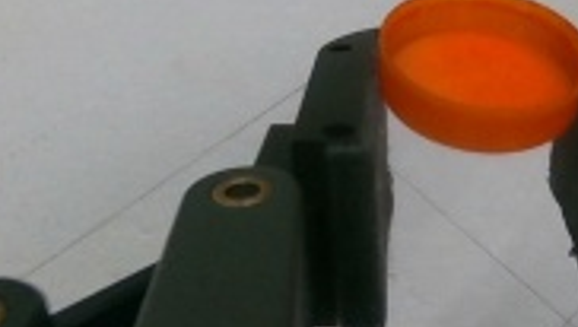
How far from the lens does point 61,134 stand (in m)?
0.184

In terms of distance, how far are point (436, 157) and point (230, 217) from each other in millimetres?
103

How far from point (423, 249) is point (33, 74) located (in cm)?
11.4

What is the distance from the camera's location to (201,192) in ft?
0.267

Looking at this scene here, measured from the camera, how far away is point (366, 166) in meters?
0.081

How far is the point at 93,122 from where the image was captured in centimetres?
18.6

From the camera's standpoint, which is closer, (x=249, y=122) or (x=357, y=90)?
(x=357, y=90)

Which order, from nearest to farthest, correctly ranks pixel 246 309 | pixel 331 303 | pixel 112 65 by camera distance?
pixel 246 309, pixel 331 303, pixel 112 65

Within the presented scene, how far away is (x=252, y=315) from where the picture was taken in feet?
0.206

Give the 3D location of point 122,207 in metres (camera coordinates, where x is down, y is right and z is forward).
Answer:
(0.010, -0.037, 0.170)

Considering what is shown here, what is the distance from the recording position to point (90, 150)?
0.181 m

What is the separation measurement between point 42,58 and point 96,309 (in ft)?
0.448

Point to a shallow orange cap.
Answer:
(487, 68)

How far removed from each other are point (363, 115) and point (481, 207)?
83 mm

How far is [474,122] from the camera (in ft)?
0.308

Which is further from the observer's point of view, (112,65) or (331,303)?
(112,65)

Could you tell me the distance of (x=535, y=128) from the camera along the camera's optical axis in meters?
0.094

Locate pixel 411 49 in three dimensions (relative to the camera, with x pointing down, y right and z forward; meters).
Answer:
(-0.019, 0.020, 0.111)
